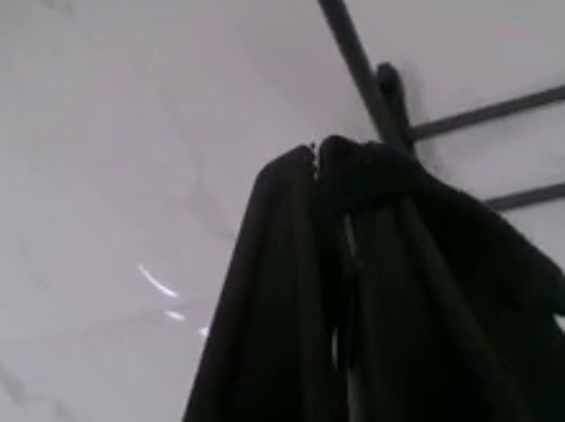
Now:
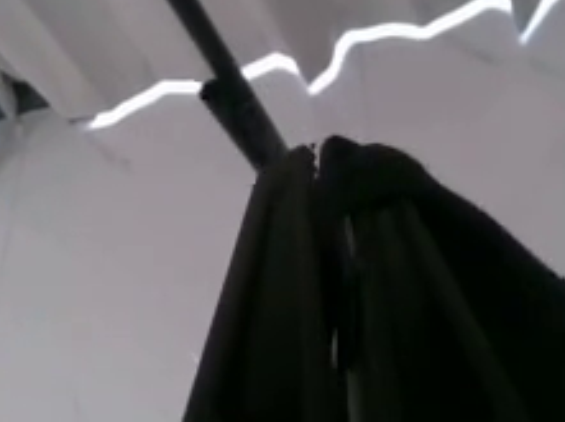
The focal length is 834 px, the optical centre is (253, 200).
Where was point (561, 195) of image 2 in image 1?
out of view
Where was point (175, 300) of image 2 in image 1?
[129, 133]
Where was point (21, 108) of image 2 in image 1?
out of view
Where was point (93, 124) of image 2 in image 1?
out of view
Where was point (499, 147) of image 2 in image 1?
out of view
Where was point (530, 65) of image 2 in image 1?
out of view
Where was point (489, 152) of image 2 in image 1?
out of view
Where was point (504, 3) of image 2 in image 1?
out of view
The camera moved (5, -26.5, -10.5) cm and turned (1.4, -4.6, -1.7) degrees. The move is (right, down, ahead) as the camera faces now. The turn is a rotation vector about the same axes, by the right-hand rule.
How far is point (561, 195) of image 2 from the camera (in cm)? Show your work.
Match in image 1: out of view, so can't triangulate
Depth ≈ 134.2 cm
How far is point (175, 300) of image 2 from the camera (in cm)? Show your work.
Match in image 1: (129, 133)
Lens distortion: small
Without the rotation = (129, 133) rotated by (-1.4, 4.6, 1.7) degrees = (199, 151)
Parallax in y = 151 − 300 = -149 px
Pixels from centre = 151 − 200 = -49 px
Depth = (focal length × move down − pixels from centre × move ahead) ÷ parallax = (834 × (-26.5) − (-49) × (-10.5)) ÷ (-149) = (-22101 − 514.5) ÷ (-149) = -22615.5 ÷ (-149) = 151.8 cm
